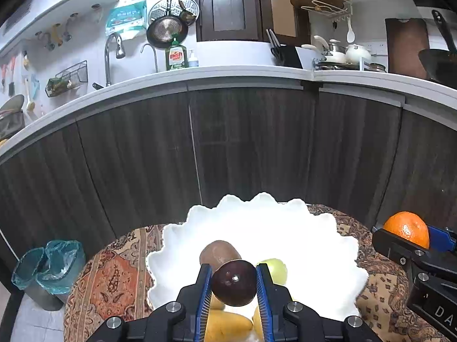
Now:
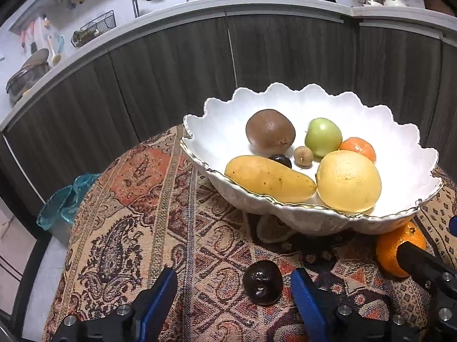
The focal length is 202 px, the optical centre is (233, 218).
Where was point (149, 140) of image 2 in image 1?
[116, 243]
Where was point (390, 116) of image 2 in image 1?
[333, 223]
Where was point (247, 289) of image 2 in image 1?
out of view
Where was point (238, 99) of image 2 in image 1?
[192, 218]
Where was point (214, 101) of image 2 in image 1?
[171, 226]
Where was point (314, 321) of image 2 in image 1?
on the gripper
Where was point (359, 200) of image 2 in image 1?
hidden
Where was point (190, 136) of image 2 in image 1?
[153, 282]
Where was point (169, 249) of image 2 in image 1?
out of view
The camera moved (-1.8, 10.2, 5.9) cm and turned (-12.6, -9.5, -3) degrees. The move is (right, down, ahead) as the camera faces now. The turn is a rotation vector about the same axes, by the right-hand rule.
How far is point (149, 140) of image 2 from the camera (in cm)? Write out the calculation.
Same point in image 1: (116, 243)
Lens distortion: too large to triangulate
Depth by eye ≈ 33.3 cm
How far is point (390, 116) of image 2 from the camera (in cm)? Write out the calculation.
Same point in image 1: (333, 223)
Lens distortion: too large to triangulate
Depth by eye ≈ 18.7 cm
